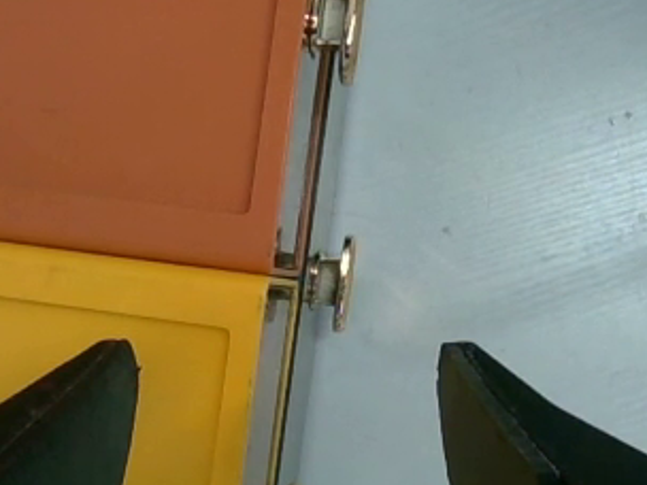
What's the length of the vector from the point at x=211, y=166 to the point at x=69, y=483?
1: 19.4 cm
2: 46.9 cm
3: 30.2 cm
4: 12.5 cm
4

Next: the point at x=211, y=166 or the point at x=373, y=432, which is closer to the camera?
1: the point at x=373, y=432
2: the point at x=211, y=166
2

Say how far the point at x=69, y=237 is from the point at x=524, y=160.
1: 41.6 cm
2: 21.3 cm
2

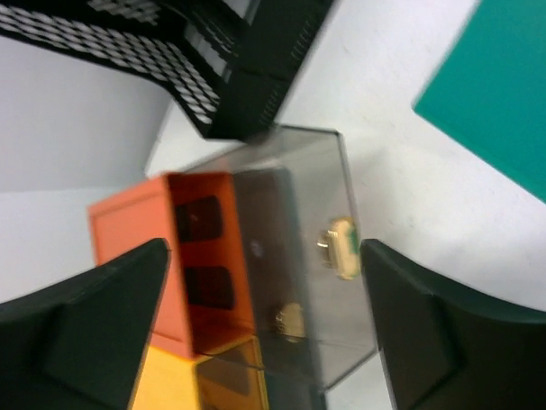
What's the length of the vector from the point at x=355, y=339 to the point at x=22, y=52?
1: 55.1 cm
2: 90.0 cm
1

Next: the point at x=22, y=52 or the point at x=125, y=206, which is closer to the camera?
1: the point at x=22, y=52
2: the point at x=125, y=206
2

Say how far the point at x=486, y=297 is from the point at x=48, y=135.
1: 136.8 cm
2: 34.1 cm
3: 68.3 cm
4: 17.0 cm
3

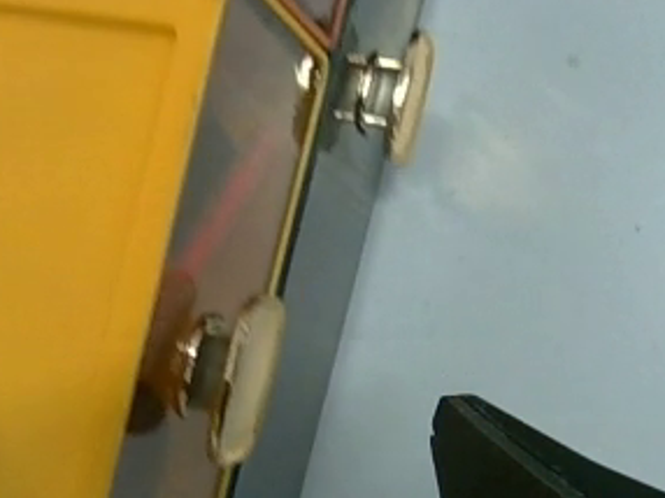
What's the length of the vector from the point at x=335, y=322 to the point at x=82, y=57?
1: 14.7 cm
2: 22.6 cm
3: 6.2 cm
4: 9.5 cm
1

Next: the point at x=419, y=450 or the point at x=68, y=343, which is closer to the camera?
1: the point at x=419, y=450
2: the point at x=68, y=343
2

Say how far the point at x=342, y=150 is from the point at x=419, y=450.
1: 10.6 cm
2: 21.6 cm
3: 5.2 cm
4: 44.1 cm
1

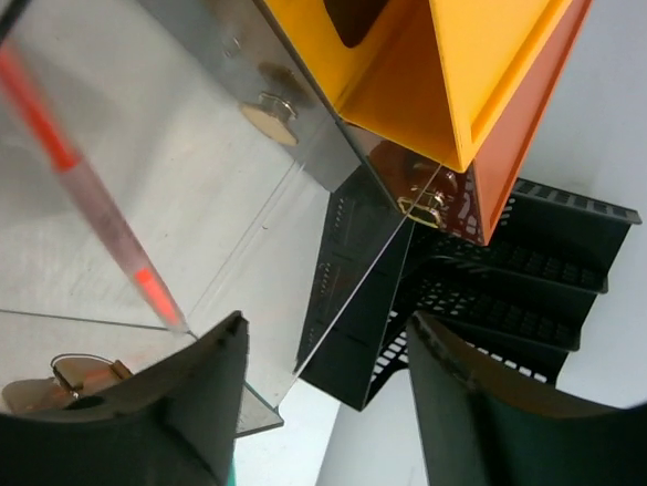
What's the length of the vector from the point at x=375, y=141 to the point at x=54, y=124?
1: 30.5 cm
2: 15.4 cm
2

Next: the point at x=473, y=64 or the point at x=421, y=339, which is closer to the camera?
1: the point at x=473, y=64
2: the point at x=421, y=339
2

Say how far the point at x=281, y=52 is from the point at x=469, y=200.
1: 24.1 cm
2: 14.2 cm
2

